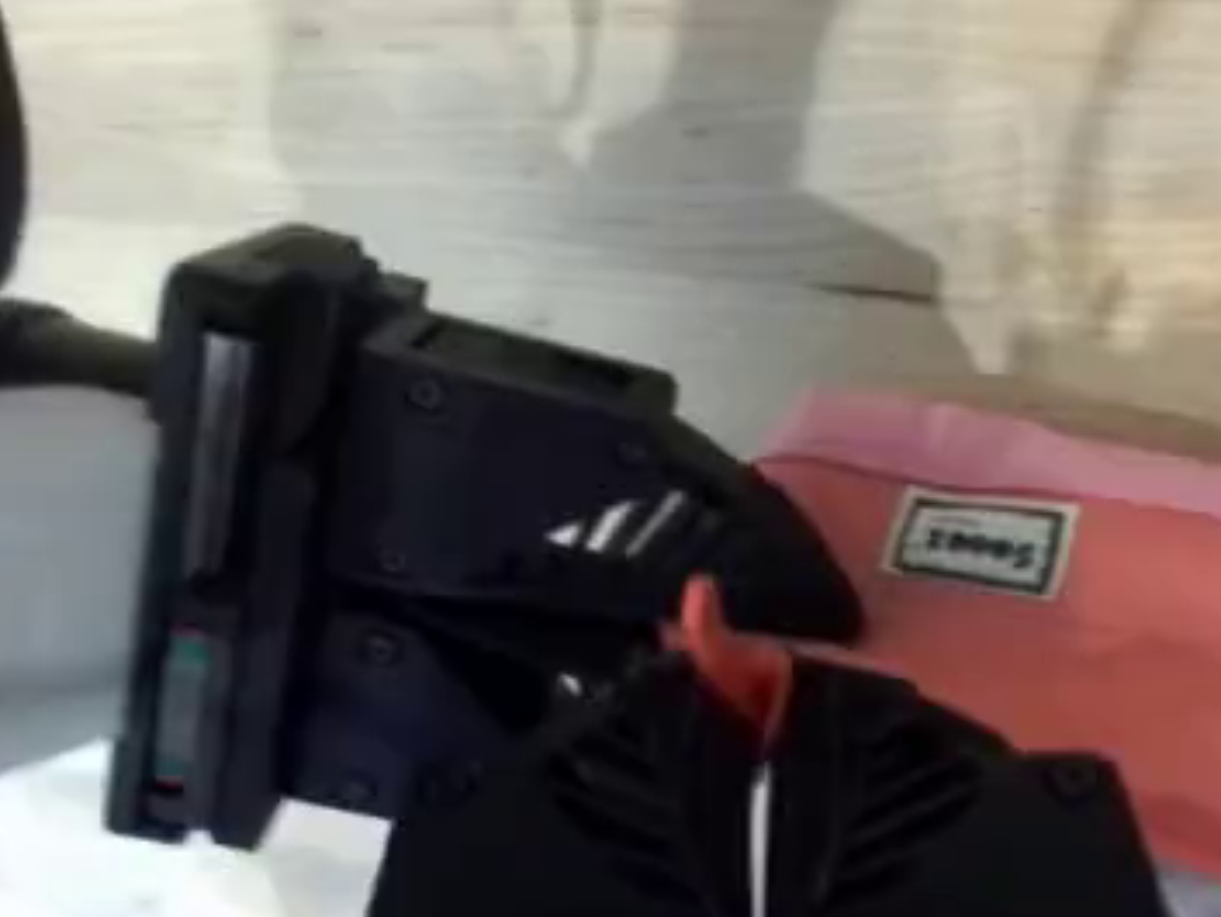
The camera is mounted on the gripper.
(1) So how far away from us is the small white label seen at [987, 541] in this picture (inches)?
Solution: The small white label seen at [987, 541] sits about 9.9 in away.
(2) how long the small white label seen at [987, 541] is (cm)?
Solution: Approximately 3.4 cm.
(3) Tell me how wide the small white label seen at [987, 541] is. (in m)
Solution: 0.018 m wide.
